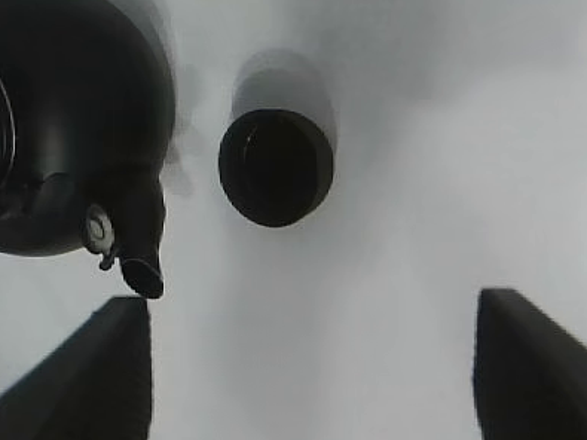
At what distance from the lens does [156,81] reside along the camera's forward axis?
32.8cm

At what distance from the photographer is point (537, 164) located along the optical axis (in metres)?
0.291

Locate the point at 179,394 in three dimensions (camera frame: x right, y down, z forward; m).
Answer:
(-0.060, 0.090, 0.400)

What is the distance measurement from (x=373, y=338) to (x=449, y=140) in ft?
0.317

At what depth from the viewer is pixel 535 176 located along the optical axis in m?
0.292

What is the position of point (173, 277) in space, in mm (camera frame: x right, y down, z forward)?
(-62, 29, 387)

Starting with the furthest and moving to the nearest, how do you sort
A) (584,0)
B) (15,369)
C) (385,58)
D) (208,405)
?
(15,369), (208,405), (385,58), (584,0)

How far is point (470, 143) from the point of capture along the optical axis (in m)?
0.301

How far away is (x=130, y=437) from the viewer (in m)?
0.110

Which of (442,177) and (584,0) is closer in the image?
(584,0)

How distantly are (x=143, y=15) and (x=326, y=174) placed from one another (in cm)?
12.6

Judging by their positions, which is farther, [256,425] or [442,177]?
[256,425]

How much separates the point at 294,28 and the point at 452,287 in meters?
0.131

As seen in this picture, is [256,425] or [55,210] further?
[256,425]

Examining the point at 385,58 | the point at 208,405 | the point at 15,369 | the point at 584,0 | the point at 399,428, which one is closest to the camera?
the point at 584,0

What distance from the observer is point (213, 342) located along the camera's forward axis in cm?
38.3

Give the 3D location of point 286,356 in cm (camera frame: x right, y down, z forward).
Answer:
(-0.4, 6.4, 36.4)

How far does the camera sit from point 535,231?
0.974ft

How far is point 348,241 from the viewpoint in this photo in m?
0.336

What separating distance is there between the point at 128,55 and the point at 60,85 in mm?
37

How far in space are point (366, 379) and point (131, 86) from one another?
0.548 ft

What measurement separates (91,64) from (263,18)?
0.082 metres

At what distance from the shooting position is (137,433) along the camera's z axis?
0.114 meters
